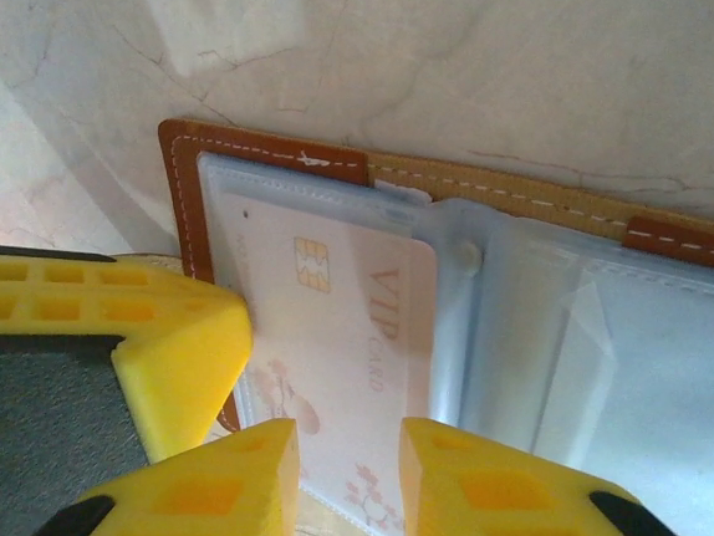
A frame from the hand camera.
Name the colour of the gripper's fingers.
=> Bright yellow
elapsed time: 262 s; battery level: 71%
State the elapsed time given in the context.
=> The elapsed time is 262 s.
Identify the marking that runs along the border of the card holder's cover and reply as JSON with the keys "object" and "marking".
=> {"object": "card holder cover", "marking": "line of pale stitching"}
Please determine whether the pale credit card at x=346, y=320 is closer to the camera than the spot at x=115, y=128. Answer yes or no.
=> Yes
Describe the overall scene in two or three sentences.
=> An open card holder with clear plastic sleeves lies on a pale, veined surface, with a card in one of the sleeves. Parts of a robot gripper reach in from the left and bottom of the view. Light and shadow fall unevenly across the surface.
does the open card holder at x=265, y=148 exceed 23 cm in distance from the camera
Answer yes or no.
=> No
